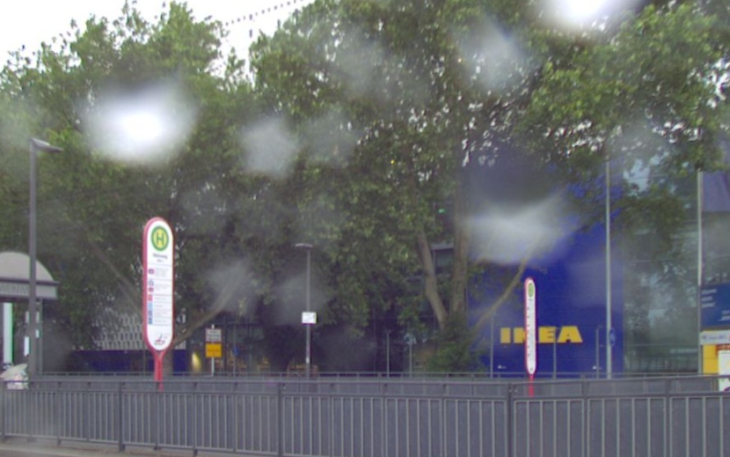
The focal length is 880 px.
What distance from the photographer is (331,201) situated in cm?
3178

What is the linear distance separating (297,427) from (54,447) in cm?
477

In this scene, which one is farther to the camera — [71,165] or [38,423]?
[71,165]

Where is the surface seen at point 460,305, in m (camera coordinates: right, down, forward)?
(3.82, 3.07, 36.40)

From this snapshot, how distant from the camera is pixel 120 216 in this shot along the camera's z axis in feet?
134

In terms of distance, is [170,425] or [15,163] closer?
[170,425]

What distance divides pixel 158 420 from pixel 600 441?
568 centimetres

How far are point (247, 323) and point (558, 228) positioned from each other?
4418 centimetres

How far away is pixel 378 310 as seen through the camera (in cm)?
5360

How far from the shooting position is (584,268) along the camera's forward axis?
59.6m

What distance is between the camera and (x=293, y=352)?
5804 cm

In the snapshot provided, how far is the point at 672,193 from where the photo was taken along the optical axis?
38.6 m

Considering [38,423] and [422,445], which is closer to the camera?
[422,445]

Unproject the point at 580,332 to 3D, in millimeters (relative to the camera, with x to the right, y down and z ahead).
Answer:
(13967, 6743, 59289)

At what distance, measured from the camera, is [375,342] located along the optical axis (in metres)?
67.9

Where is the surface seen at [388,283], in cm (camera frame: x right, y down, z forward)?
(137, 333, 5497)

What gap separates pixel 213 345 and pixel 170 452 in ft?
92.9

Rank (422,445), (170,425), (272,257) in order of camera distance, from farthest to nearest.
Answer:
(272,257)
(170,425)
(422,445)

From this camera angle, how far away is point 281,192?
120ft

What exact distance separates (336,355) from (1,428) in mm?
46268

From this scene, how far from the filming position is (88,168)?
40.3 meters

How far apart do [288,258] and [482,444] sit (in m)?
33.1

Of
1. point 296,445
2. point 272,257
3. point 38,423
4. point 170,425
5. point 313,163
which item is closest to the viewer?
point 296,445
